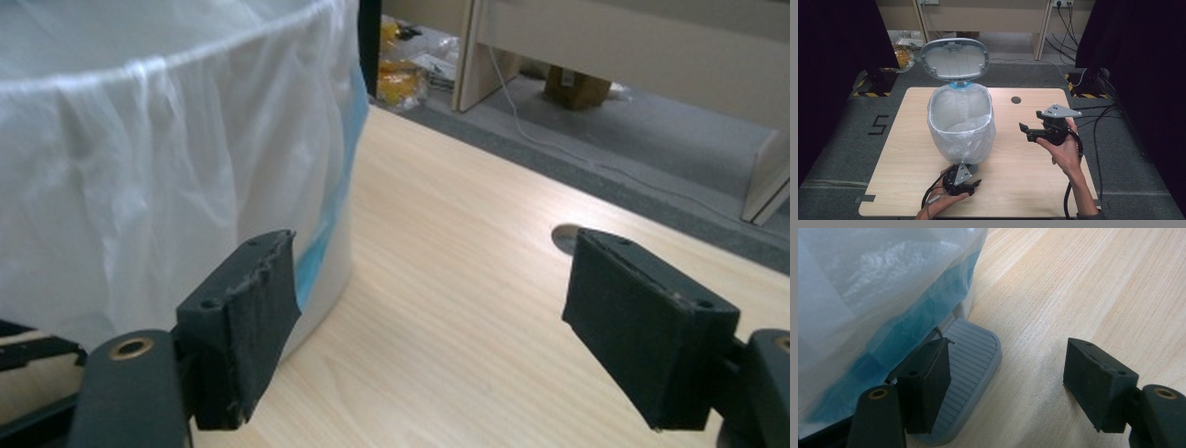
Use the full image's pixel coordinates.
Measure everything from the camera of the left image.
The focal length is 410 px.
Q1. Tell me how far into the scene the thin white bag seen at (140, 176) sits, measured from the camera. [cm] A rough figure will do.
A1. 15

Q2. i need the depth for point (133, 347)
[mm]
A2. 64

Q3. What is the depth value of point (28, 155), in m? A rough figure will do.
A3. 0.13

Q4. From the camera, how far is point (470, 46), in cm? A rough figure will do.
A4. 160

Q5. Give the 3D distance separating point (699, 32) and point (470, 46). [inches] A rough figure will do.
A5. 29

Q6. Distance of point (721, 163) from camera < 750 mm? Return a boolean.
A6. false

